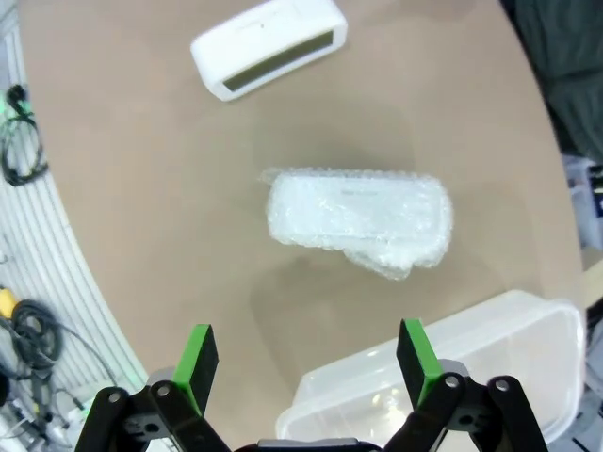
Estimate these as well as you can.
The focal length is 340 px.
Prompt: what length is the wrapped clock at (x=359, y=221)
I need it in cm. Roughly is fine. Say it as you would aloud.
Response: Fifteen centimetres

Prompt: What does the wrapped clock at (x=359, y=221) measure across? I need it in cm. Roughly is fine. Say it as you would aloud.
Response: Eight centimetres

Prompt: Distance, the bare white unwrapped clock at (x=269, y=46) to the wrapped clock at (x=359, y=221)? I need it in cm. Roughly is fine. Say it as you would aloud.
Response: Sixteen centimetres

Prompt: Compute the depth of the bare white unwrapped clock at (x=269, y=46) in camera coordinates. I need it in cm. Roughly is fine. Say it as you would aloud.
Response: Twenty-six centimetres

